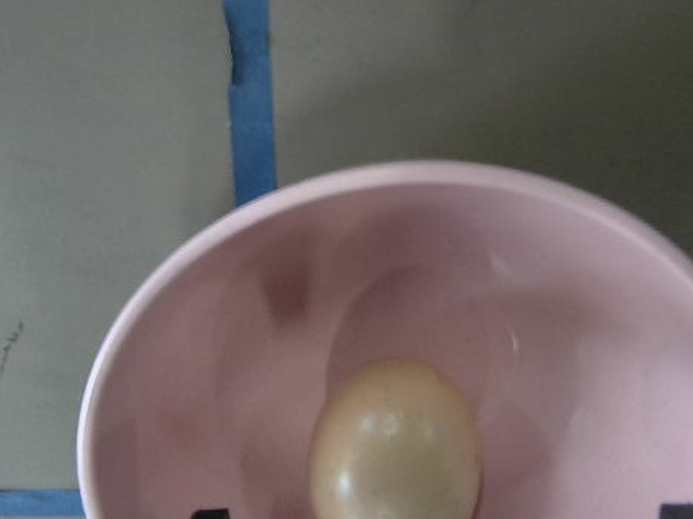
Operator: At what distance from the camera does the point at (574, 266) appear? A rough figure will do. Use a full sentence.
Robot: The point at (574, 266) sits 15 centimetres from the camera.
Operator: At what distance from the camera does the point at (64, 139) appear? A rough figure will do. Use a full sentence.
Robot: The point at (64, 139) sits 17 centimetres from the camera.
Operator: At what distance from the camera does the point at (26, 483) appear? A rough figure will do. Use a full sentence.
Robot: The point at (26, 483) sits 21 centimetres from the camera.
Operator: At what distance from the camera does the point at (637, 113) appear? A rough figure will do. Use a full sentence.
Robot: The point at (637, 113) sits 16 centimetres from the camera.
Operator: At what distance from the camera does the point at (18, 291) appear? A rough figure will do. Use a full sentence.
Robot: The point at (18, 291) sits 19 centimetres from the camera.
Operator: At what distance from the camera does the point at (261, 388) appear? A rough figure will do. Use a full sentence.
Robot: The point at (261, 388) sits 18 centimetres from the camera.
